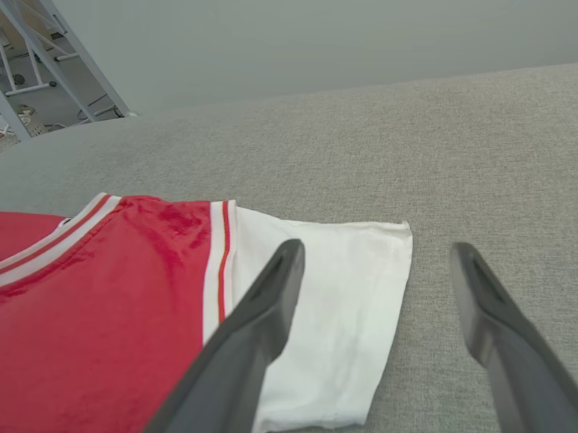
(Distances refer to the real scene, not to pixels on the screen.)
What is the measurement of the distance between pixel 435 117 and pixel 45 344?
12.44 inches

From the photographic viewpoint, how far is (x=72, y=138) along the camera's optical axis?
0.543 metres

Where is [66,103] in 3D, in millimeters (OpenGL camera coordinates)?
(-1045, 542, -1958)

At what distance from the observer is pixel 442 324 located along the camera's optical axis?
0.592 feet

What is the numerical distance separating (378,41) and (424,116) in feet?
1.042

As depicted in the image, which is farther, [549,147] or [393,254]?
[549,147]

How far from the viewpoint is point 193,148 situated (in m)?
0.396

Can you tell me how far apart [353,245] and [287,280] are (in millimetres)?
138

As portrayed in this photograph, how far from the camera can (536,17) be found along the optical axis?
1.502 ft

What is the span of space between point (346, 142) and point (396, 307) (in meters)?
0.173

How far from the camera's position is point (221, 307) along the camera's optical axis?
0.218 m

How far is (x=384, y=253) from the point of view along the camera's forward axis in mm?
215

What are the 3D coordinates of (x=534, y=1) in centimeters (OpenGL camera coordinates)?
(33.4, 30.0, -44.5)

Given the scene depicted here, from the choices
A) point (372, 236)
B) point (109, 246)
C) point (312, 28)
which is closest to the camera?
point (372, 236)

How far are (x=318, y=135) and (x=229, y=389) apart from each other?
29.5 centimetres

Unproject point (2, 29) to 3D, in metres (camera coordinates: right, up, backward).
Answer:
(-1.534, 1.014, -2.237)

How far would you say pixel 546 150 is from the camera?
23.6cm

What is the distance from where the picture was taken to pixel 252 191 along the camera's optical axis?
12.20 inches

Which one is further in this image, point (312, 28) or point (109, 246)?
point (312, 28)

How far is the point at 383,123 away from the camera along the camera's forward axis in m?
0.327

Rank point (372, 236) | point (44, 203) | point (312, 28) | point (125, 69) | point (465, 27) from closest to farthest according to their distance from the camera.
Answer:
point (372, 236) → point (44, 203) → point (465, 27) → point (312, 28) → point (125, 69)

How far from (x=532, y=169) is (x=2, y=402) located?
33.4 centimetres
